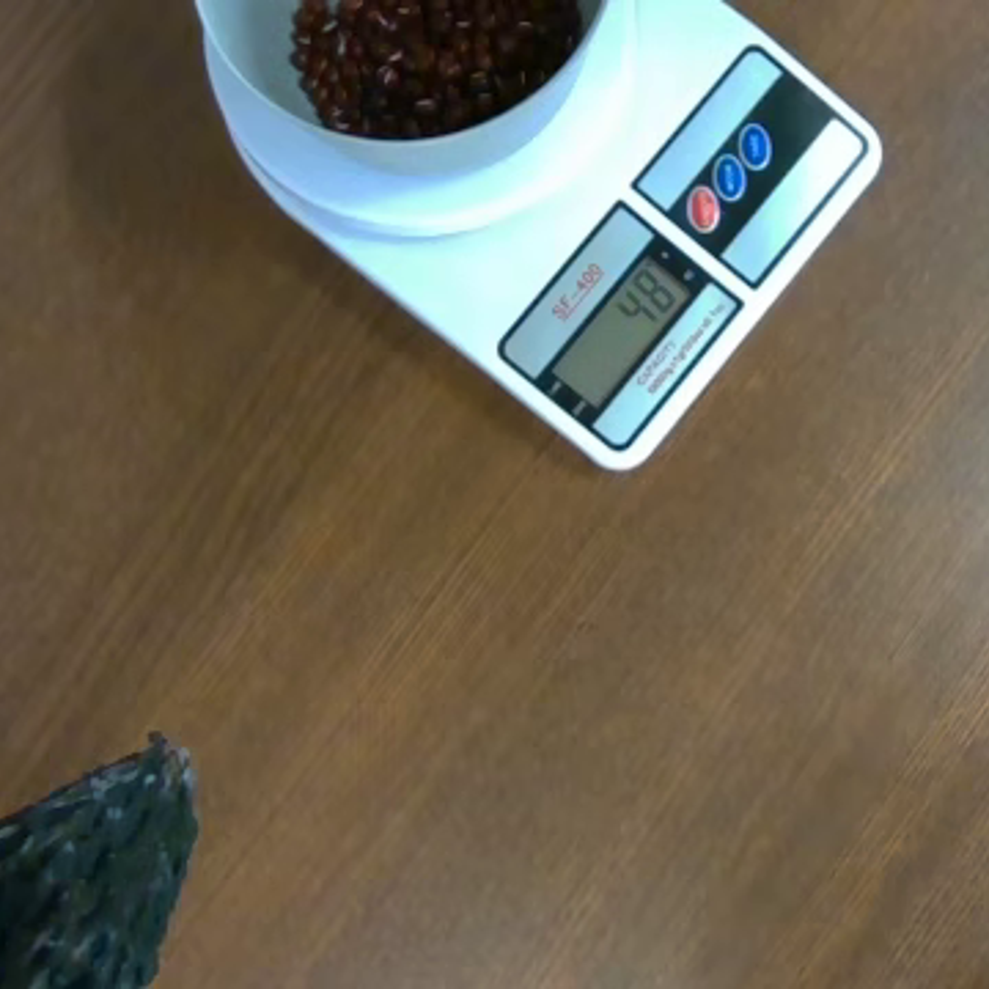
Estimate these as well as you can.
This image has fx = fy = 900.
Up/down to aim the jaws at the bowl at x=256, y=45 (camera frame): up
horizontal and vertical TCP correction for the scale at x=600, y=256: left by 0.8 centimetres, then up by 1.2 centimetres
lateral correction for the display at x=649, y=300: right by 0.9 centimetres
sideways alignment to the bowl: left by 10.9 centimetres
